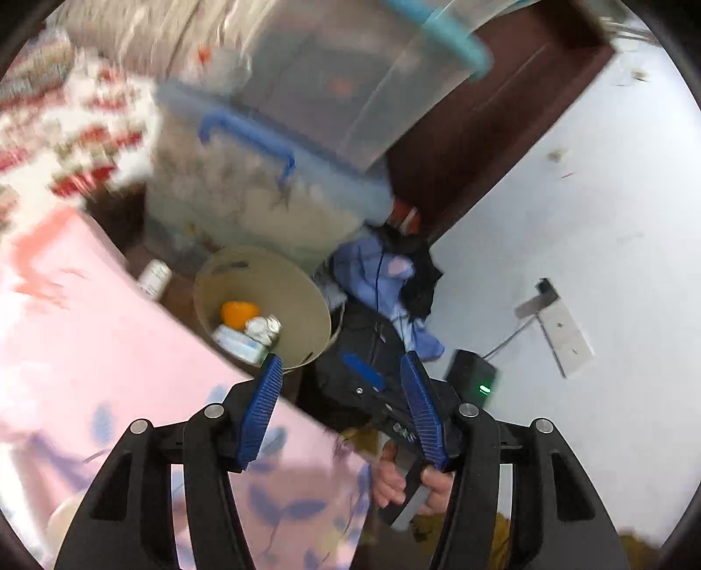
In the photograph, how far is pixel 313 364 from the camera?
669mm

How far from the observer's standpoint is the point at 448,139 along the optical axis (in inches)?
41.34

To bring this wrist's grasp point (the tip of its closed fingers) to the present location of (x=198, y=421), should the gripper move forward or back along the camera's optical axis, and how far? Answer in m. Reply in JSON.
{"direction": "back", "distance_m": 0.062}

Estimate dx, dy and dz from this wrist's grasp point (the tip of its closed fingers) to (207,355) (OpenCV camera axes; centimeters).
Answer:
(-14.9, 3.2, 13.2)

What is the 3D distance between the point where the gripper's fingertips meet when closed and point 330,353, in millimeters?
585

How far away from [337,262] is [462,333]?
0.479m

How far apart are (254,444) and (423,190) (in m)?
1.333

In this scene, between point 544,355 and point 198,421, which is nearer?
point 198,421

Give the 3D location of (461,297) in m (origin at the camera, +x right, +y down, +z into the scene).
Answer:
(0.431, 0.008, 0.918)

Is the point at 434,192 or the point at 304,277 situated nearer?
the point at 304,277

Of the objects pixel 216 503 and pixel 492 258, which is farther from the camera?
pixel 492 258

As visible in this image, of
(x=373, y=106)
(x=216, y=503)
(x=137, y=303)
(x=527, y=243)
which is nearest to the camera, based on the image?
(x=216, y=503)

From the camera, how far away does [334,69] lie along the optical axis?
1.007 ft

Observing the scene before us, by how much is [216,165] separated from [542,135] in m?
1.229

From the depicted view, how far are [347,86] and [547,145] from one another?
957 mm

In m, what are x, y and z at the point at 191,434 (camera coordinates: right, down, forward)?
(-0.046, 0.042, 0.063)

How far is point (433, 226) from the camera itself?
1.222 meters

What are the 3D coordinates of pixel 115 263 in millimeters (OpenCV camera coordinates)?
(-290, -40, 249)

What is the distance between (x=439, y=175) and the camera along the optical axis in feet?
3.770

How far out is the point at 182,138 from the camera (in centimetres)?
32.6

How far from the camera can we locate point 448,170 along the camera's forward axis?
3.698ft

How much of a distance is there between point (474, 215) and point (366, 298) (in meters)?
0.649

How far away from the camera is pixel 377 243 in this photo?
2.528 feet

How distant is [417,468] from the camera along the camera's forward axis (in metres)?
0.224

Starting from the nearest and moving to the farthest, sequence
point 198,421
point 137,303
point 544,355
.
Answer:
point 198,421
point 137,303
point 544,355

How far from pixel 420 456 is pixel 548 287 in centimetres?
58.5

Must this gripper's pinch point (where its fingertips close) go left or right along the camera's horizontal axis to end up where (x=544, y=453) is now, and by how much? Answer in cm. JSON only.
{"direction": "right", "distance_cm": 5.9}
